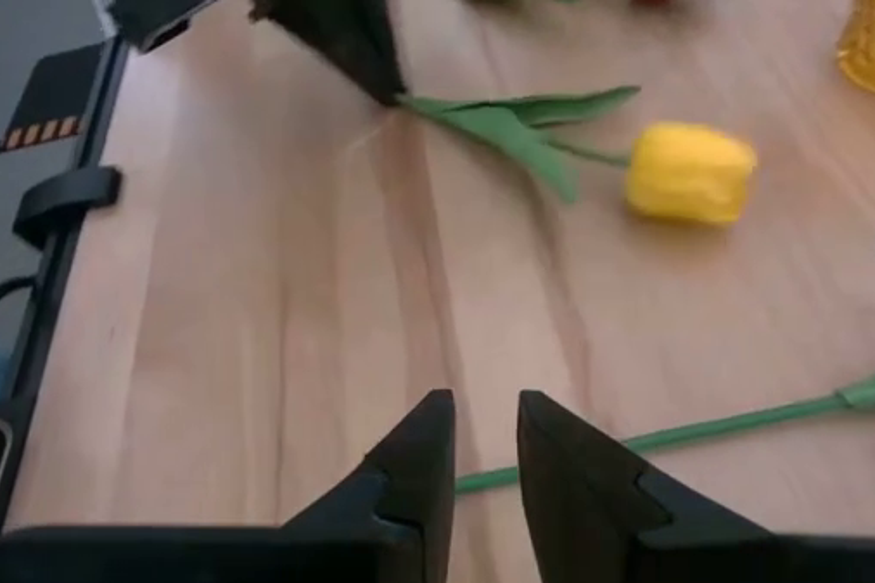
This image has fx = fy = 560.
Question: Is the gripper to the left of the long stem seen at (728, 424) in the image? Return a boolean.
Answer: True

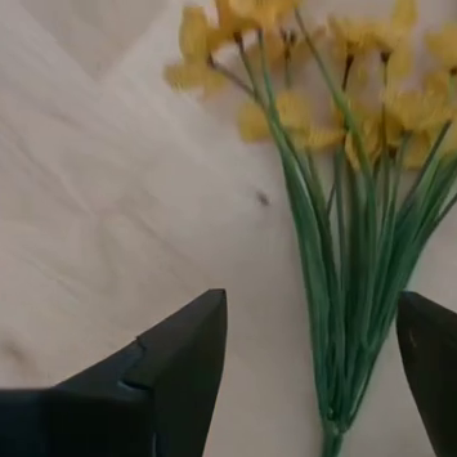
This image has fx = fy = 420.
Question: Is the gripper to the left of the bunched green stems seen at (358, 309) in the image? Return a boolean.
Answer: True

